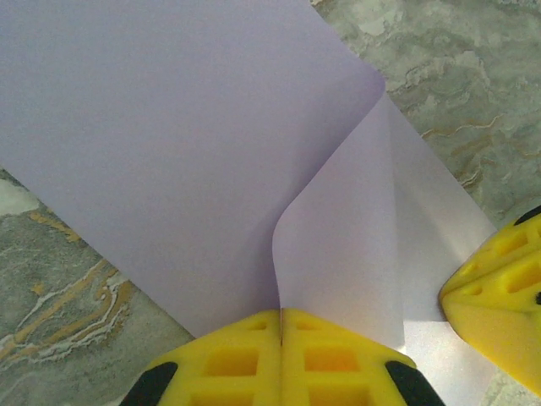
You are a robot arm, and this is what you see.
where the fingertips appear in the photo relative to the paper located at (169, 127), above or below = below
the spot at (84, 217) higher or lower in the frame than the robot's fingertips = higher
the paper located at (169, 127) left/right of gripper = left
